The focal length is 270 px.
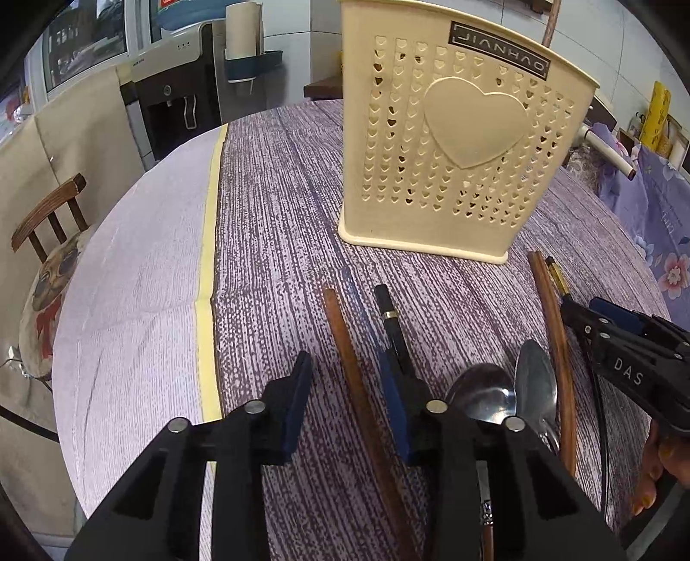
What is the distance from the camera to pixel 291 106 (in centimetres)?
39.8

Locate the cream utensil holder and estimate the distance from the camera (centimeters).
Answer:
(466, 143), 11.0 centimeters

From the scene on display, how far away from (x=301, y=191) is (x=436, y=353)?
16.9 cm

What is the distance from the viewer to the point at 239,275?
6.35 inches

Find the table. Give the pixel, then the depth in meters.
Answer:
(268, 207), 0.201 meters

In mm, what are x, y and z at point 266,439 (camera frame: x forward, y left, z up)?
(66, 23, -44)

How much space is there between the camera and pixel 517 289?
6.46 inches

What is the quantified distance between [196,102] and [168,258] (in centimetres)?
61.9

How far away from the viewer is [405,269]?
0.169 meters

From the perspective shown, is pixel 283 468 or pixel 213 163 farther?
pixel 213 163

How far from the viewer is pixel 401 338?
13.7 cm

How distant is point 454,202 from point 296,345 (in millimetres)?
123

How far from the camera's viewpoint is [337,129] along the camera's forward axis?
0.315 meters

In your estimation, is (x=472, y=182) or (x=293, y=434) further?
(x=472, y=182)

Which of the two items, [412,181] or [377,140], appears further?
[412,181]

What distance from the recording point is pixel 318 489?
0.092 meters

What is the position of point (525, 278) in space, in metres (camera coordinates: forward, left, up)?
(0.171, -0.140, 0.009)

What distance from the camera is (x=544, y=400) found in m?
0.104

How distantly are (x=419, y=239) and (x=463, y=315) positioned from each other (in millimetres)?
59
